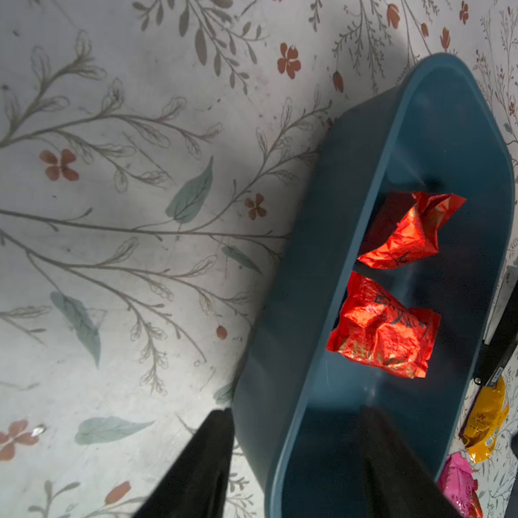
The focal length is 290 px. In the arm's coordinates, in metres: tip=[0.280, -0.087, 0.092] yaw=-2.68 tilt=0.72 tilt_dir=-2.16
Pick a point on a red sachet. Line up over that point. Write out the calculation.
Red sachet: at (383, 335)
Spot straight below the gripper: (203, 341)
Gap right in the picture ≈ 0.111 m
Gap up in the picture ≈ -0.012 m (as if seen from straight overhead; perspective puts the point's pixel above the landing spot)
Picture right, in the arm's axes = (cos(yaw), sin(yaw)) = (cos(-2.68), sin(-2.68)) = (-0.895, -0.445)
Picture up, in the arm's axes = (-sin(yaw), cos(yaw)) = (0.445, -0.895)
Move = gap right * picture right + gap up * picture up = 0.111 * (-0.895, -0.445) + (-0.012) * (0.445, -0.895) = (-0.105, -0.039) m
Goal = tip + move = (0.280, -0.087) + (-0.105, -0.039) = (0.175, -0.126) m
Length of the move = sqrt((-0.105)^2 + (-0.039)^2) = 0.112 m
Lined up already (within 0.02 m)? 0.112 >= 0.02, so no
